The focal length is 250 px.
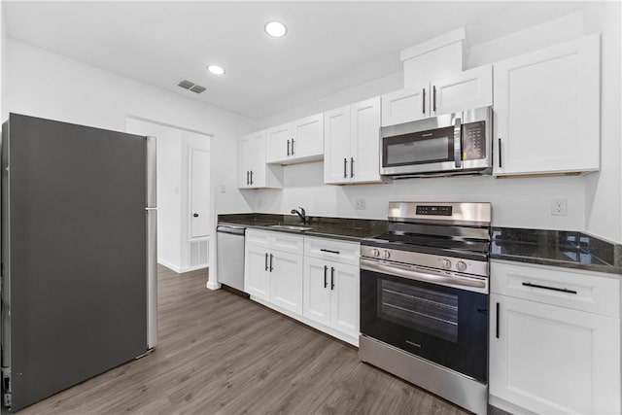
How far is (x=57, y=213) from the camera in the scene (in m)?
1.59

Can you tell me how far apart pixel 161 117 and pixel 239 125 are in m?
1.14

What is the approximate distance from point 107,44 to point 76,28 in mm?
213

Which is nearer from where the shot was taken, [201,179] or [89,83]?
[89,83]

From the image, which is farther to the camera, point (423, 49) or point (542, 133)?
point (423, 49)

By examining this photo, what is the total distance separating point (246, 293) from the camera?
313 cm

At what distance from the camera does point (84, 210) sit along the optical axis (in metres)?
1.70

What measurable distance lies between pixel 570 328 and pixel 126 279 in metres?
2.80

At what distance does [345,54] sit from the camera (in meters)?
2.29

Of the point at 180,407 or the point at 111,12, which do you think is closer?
the point at 180,407

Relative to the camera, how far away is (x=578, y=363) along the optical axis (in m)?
1.26

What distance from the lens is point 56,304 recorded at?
1.59 meters

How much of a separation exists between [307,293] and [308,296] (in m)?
0.04

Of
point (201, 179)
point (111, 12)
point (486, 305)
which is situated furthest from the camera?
point (201, 179)

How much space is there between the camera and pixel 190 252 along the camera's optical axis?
4375 millimetres

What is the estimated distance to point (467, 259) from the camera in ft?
4.90

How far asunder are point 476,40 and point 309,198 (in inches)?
89.3

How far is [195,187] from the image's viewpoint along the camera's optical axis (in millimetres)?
4473

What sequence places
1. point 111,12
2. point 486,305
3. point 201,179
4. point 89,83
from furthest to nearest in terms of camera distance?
point 201,179 > point 89,83 > point 111,12 > point 486,305

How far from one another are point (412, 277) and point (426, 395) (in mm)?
757

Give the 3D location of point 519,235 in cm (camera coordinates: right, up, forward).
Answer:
(159, -22, 191)

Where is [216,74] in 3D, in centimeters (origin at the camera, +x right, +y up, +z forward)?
(-101, 143, 267)

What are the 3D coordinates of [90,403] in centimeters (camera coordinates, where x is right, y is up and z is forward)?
(-135, -120, 153)
